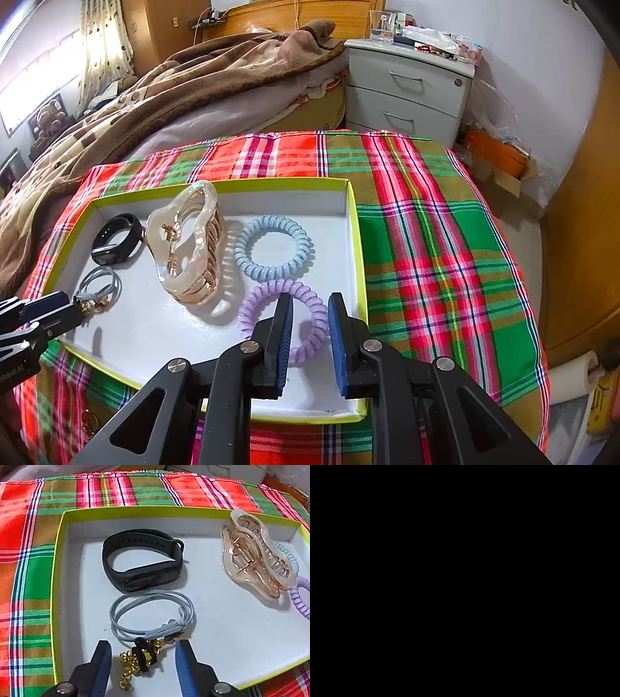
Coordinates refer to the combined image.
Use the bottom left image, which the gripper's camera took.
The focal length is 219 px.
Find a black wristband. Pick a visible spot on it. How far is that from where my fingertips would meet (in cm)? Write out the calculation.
Where the fingertips would meet: pixel (142, 646), depth ≈ 13.1 cm
Black wristband: pixel (142, 576), depth ≈ 15.5 cm
Ahead = object depth - fingertip depth = 15.5 - 13.1 = 2.4 cm
Right of the fingertips ≈ 0.0 cm
Down from the fingertips ≈ -4.4 cm
Straight-line distance = √(ahead² + right² + down²) = √(2.4² + 0.0² + (-4.4)²) = 5.0 cm
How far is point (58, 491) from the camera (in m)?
0.223
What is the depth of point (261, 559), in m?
0.156
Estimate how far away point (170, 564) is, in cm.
16.0
